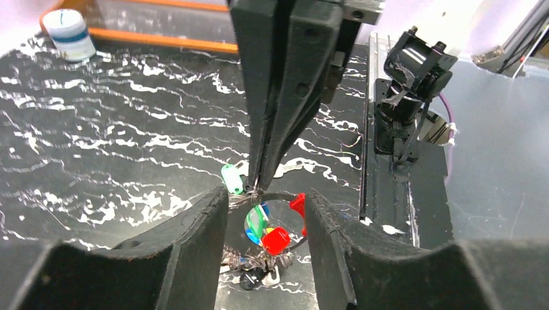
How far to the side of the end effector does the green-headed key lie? Left: 0.051 m
